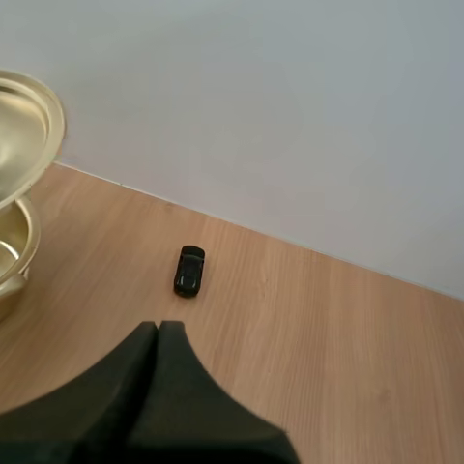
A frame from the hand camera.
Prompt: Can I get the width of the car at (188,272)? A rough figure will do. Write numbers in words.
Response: One inch

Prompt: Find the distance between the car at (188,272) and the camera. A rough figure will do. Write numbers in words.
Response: Fifteen inches

